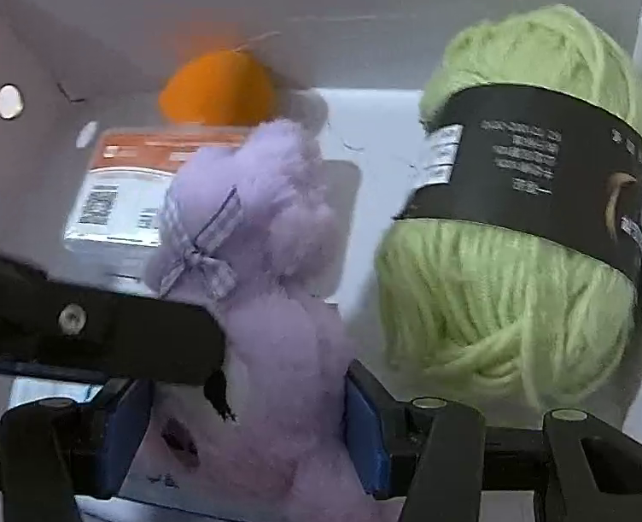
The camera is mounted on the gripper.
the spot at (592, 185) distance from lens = 15 cm
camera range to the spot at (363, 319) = 23 cm
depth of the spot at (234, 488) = 15 cm
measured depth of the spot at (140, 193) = 24 cm
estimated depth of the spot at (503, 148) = 16 cm
